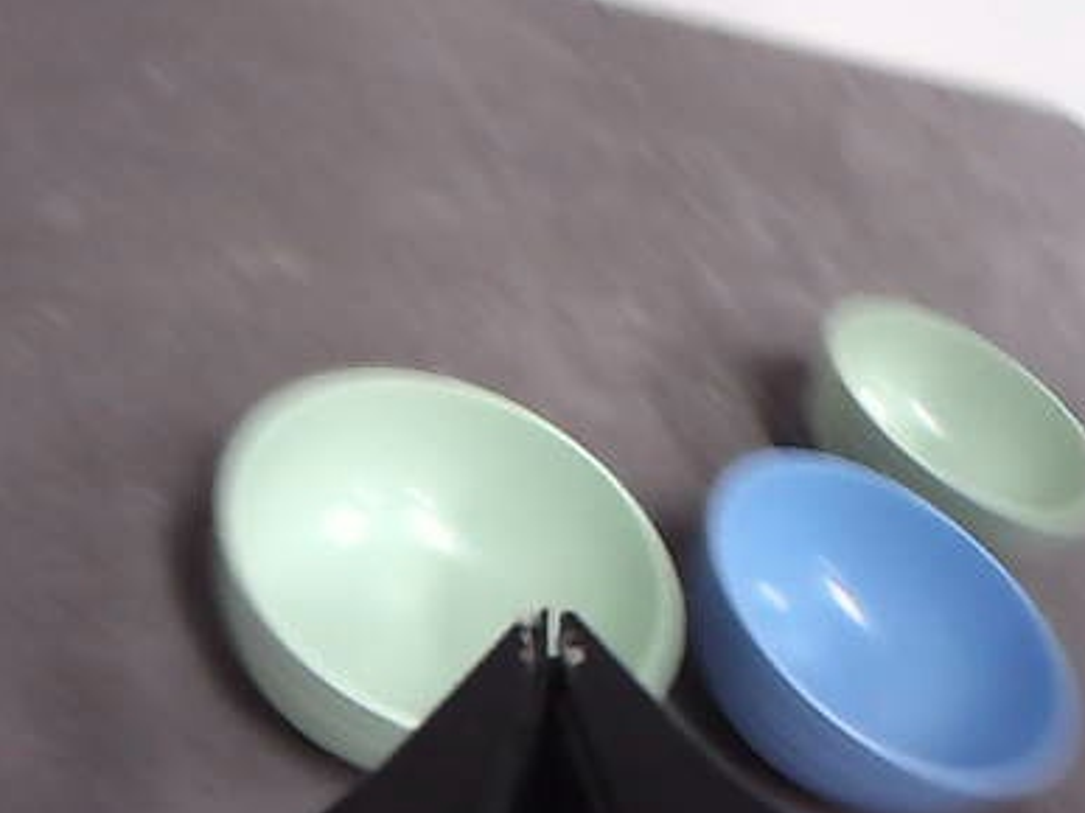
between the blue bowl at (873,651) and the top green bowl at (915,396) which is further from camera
The top green bowl
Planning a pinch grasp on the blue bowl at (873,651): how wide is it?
~0.131 meters
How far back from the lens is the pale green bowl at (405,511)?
~0.417 meters
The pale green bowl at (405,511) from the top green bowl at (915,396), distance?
~0.303 meters
